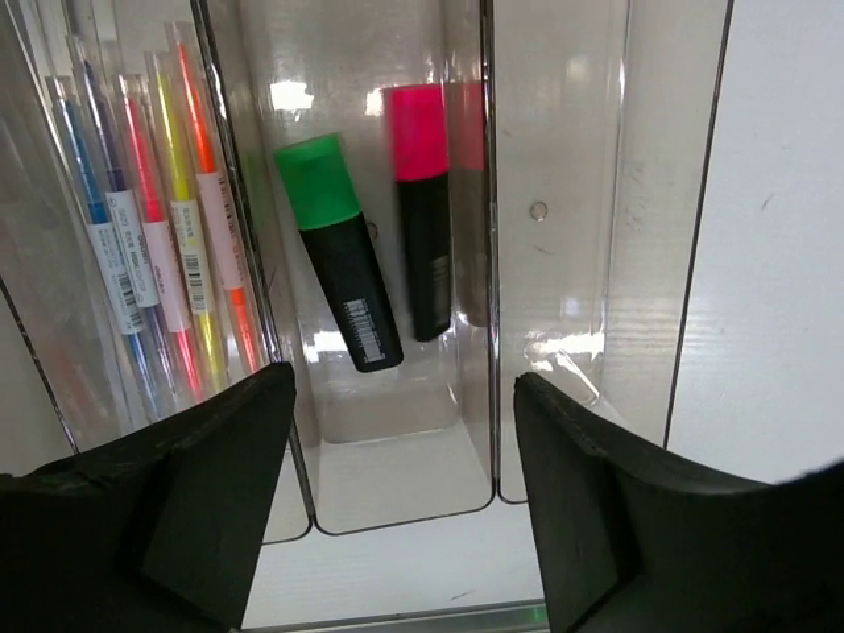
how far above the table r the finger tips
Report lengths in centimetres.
9.8
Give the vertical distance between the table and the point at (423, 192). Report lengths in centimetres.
2.0
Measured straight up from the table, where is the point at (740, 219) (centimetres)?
0.0
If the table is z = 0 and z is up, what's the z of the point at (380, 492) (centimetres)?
3.8
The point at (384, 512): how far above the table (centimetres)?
5.4
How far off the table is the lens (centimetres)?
22.6
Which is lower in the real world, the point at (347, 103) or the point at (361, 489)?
point at (347, 103)
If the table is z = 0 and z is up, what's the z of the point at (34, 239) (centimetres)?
1.7
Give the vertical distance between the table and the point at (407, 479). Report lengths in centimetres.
2.9
